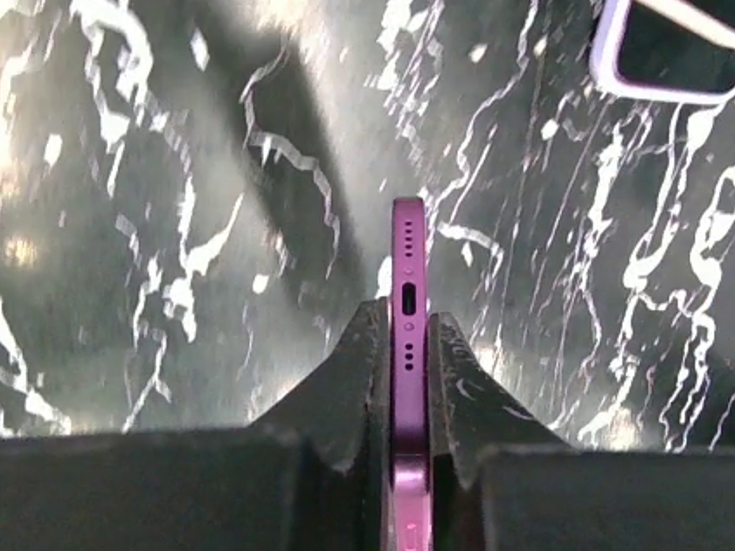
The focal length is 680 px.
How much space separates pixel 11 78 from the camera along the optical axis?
0.718 feet

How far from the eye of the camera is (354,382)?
0.102 meters

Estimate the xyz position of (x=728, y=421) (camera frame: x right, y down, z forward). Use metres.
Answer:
(0.233, 0.095, 0.422)

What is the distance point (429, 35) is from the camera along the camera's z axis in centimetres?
24.5

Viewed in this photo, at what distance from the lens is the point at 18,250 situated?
24.8cm

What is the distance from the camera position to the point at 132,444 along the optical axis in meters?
0.041

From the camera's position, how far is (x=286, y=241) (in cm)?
27.4

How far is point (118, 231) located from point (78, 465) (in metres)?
0.232

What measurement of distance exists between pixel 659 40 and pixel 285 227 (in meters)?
0.167

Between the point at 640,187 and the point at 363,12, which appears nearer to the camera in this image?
the point at 363,12

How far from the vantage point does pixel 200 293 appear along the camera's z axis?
0.276 metres

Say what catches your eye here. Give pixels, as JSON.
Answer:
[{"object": "phone", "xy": [406, 305]}]

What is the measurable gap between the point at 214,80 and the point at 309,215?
0.210 feet

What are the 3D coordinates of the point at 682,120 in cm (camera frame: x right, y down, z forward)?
(14.3, -7.1, 29.3)

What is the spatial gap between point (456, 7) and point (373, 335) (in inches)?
6.46

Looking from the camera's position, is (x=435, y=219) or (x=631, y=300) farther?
(x=631, y=300)

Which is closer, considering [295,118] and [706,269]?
[295,118]

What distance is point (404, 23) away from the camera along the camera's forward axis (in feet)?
0.789
